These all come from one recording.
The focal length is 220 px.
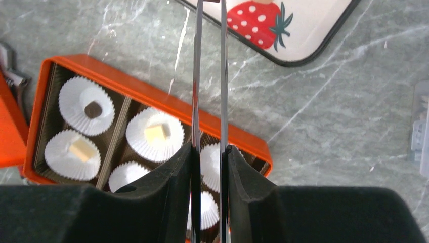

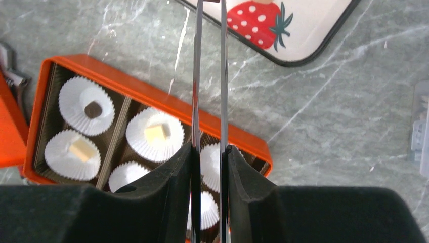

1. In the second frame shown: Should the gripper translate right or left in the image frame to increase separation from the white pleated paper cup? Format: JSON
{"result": "right"}
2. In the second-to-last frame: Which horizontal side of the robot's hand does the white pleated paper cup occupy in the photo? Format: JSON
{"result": "left"}
